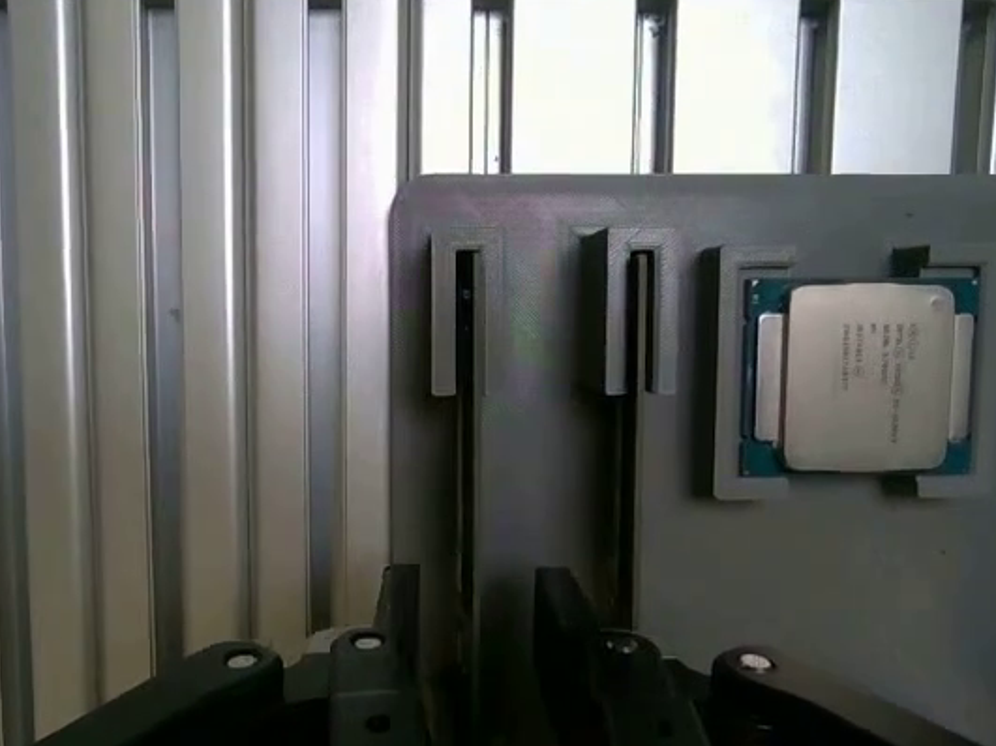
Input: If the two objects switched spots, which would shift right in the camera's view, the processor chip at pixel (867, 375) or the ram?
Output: The ram.
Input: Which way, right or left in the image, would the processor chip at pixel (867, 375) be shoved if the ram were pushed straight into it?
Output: Right.
